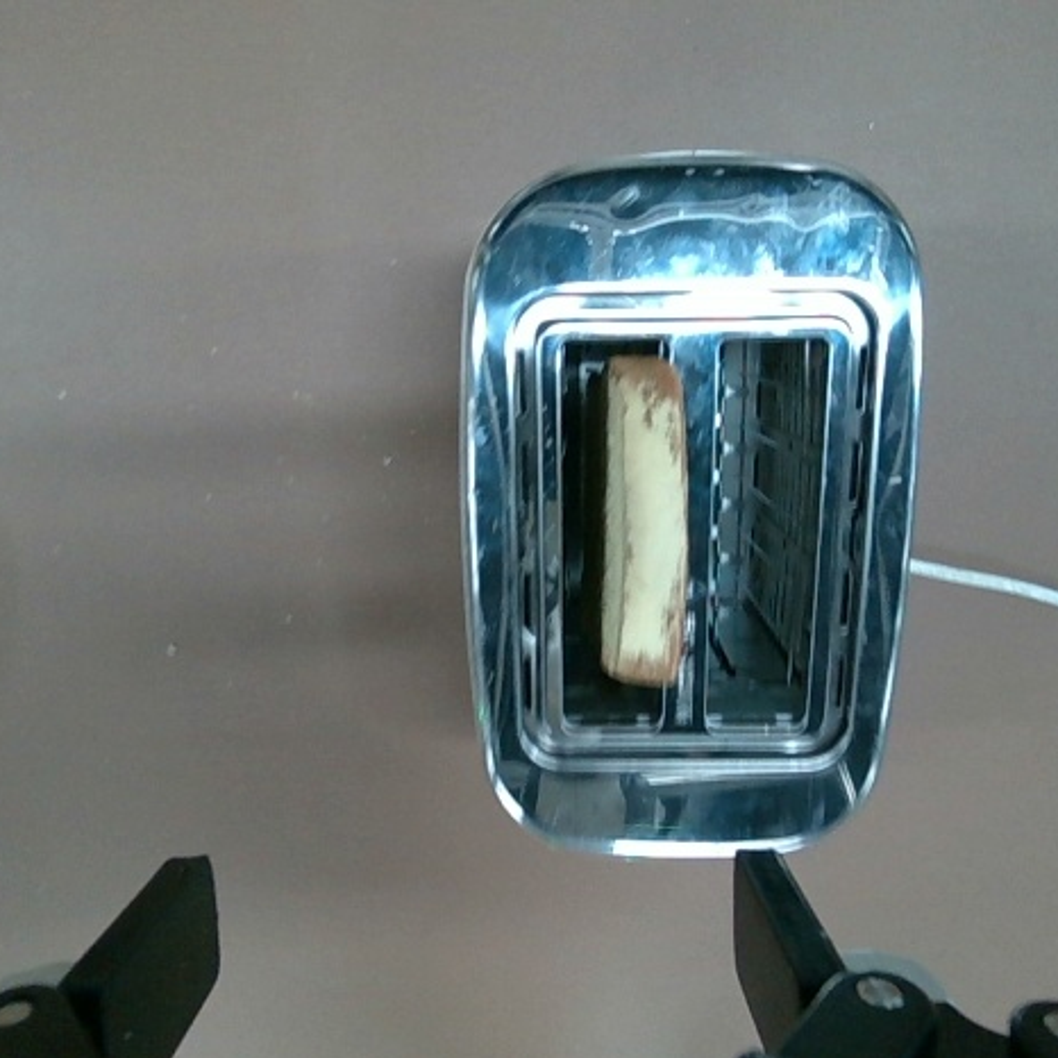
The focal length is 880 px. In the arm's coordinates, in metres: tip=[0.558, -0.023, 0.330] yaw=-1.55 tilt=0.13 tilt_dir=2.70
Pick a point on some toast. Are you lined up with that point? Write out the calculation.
Toast: at (643, 521)
Going straight down, the gripper lands at: (524, 617)
Gap right in the image ≈ 0.038 m
Gap up in the image ≈ 0.044 m
Image right, in the arm's axes = (cos(yaw), sin(yaw)) = (cos(-1.55), sin(-1.55)) = (0.021, -1.000)
Image up, in the arm's axes = (-sin(yaw), cos(yaw)) = (1.000, 0.021)
Move = gap right × image right + gap up × image up = 0.038 × (0.021, -1.000) + 0.044 × (1.000, 0.021) = (0.045, -0.037) m
Target = tip + move = (0.558, -0.023) + (0.045, -0.037) = (0.603, -0.060) m
Distance to move = √(0.045² + (-0.037)²) = 0.058 m
Lined up (within 0.02 m)? 0.058 ≥ 0.02, so no
